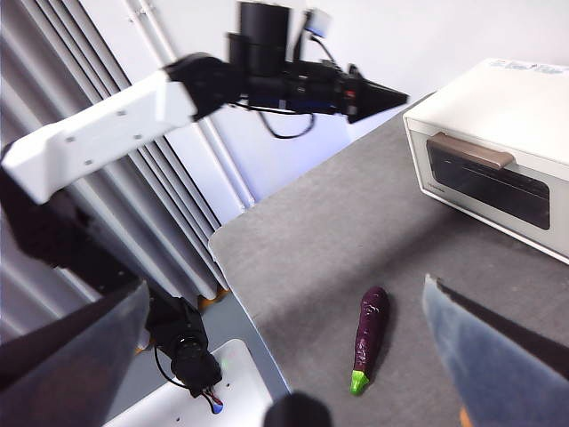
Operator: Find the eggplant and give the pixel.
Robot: 368,336
